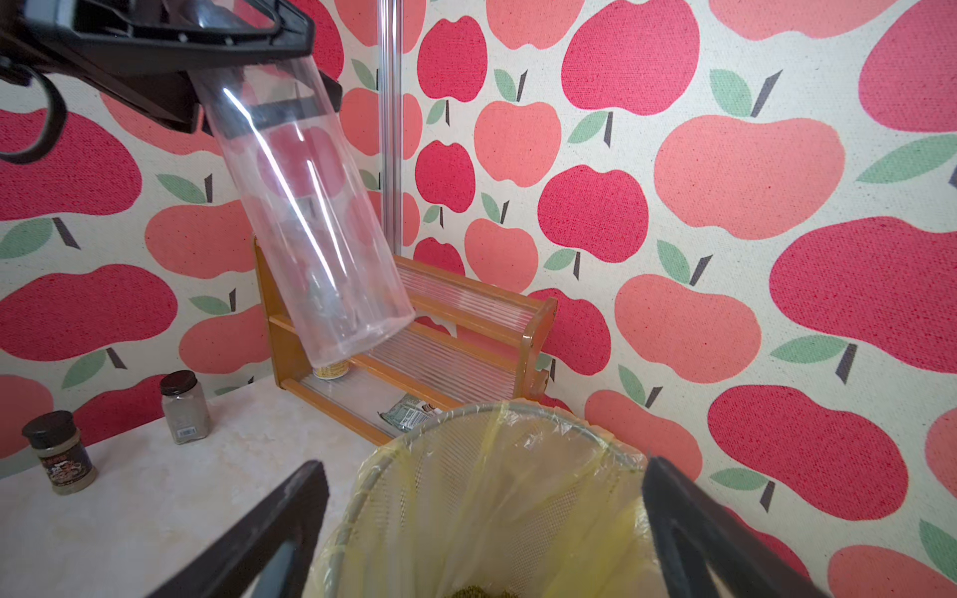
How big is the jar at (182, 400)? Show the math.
Physical size ~ 11.1 cm
Opposite edges: (175, 371), (193, 440)
Apparent size = sqrt((193 - 175)**2 + (440 - 371)**2) = 71 px
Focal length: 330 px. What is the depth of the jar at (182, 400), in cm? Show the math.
Depth = focal length * physical size / apparent size = 330 * 11.1 / 71 = 51.6 cm
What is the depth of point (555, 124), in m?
0.552
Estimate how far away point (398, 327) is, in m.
0.164
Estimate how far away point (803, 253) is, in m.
0.400
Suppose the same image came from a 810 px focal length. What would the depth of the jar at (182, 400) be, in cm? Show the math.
Depth = focal length * physical size / apparent size = 810 * 11.1 / 71 = 126.6 cm
